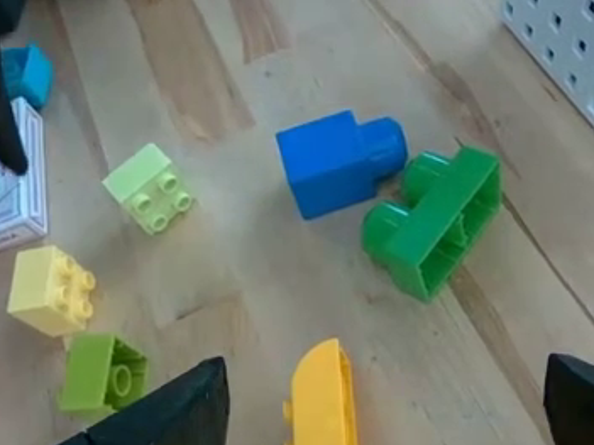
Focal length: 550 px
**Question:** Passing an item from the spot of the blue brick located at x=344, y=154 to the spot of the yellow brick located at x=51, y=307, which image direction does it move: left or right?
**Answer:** left

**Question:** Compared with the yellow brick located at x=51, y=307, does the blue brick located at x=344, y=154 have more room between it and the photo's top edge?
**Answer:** no

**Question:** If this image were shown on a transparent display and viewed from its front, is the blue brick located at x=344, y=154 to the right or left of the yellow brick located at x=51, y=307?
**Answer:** right

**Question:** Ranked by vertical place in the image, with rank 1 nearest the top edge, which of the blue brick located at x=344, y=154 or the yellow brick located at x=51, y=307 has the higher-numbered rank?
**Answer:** the yellow brick

